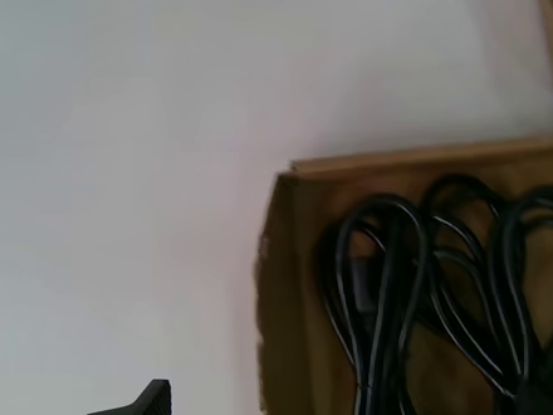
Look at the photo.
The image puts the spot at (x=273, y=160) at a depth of 306 millimetres.
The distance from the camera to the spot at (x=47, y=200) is 311 millimetres.
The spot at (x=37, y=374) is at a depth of 297 millimetres.
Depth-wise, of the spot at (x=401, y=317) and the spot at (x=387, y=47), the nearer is the spot at (x=401, y=317).
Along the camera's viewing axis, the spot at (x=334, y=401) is 288 millimetres out.
